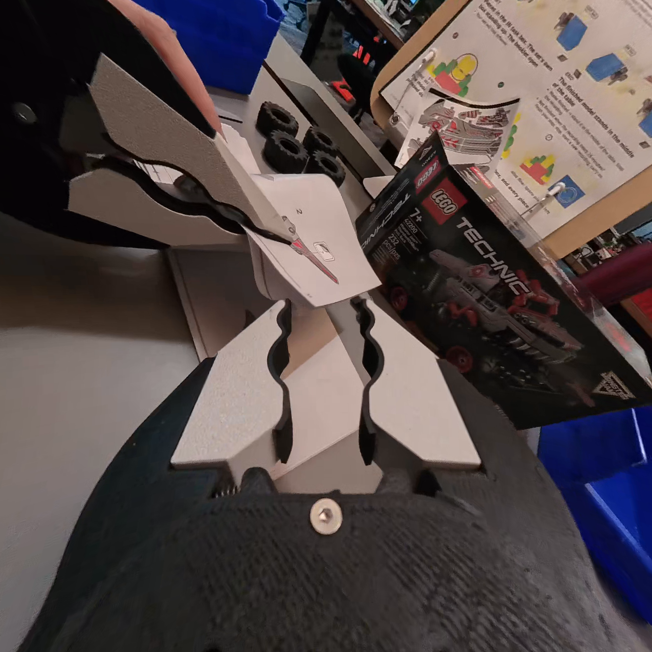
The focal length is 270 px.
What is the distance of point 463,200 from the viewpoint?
9.71 inches

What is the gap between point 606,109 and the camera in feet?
0.989

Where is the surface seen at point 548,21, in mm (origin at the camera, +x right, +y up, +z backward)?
(251, 344, -309)

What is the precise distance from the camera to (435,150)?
27.4 centimetres

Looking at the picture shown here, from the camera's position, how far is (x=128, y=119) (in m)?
0.107

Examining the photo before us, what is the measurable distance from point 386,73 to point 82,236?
0.432 metres

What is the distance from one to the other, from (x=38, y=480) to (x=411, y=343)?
0.178m

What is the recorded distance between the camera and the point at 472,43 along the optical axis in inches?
13.17

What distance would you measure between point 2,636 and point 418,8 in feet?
8.741

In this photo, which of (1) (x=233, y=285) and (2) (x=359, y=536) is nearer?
(2) (x=359, y=536)

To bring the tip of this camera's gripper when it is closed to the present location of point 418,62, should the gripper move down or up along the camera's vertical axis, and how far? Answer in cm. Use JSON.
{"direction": "up", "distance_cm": 32.8}

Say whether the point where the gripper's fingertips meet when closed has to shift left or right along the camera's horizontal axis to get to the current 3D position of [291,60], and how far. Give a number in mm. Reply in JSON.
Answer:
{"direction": "left", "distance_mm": 73}

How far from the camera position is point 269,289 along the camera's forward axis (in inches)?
6.54

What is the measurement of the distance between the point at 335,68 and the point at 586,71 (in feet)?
9.132

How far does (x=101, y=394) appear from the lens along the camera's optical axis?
0.153 m

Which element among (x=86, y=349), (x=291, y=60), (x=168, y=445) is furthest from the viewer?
(x=291, y=60)

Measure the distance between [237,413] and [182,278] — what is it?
17.1 centimetres

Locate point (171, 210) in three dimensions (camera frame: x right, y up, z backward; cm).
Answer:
(-7.5, 5.6, -13.2)

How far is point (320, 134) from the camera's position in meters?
0.417

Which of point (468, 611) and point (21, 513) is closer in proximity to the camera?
point (468, 611)

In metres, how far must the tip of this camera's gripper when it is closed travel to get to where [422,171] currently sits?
0.218

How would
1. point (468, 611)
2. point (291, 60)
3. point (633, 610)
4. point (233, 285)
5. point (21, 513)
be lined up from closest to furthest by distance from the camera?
point (468, 611)
point (21, 513)
point (233, 285)
point (633, 610)
point (291, 60)

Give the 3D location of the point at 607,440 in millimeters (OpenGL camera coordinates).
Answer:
(294, -120, -285)

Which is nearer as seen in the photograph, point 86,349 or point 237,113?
point 86,349

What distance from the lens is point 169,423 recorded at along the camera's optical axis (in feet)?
0.230

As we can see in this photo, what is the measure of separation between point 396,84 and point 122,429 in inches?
18.87

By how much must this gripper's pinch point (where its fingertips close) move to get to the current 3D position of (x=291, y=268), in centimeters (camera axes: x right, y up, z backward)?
(-2.0, 1.8, -0.4)
